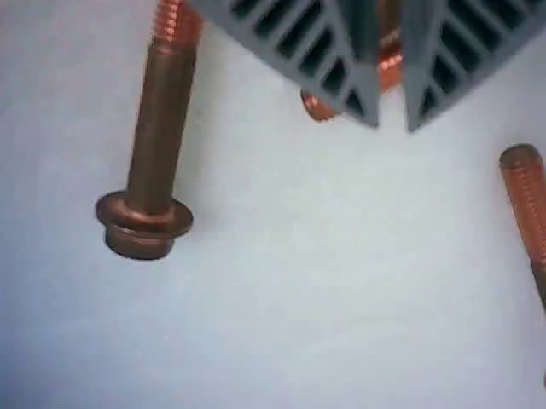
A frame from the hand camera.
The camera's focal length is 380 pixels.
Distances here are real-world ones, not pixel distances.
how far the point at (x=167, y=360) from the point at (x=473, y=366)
11.8cm
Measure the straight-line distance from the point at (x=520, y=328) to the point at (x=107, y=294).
16.1cm
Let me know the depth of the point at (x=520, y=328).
14.3cm
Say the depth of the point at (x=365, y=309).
14.9cm
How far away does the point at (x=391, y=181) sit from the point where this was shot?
14.6cm
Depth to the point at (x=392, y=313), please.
14.8cm
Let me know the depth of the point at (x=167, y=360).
15.5cm
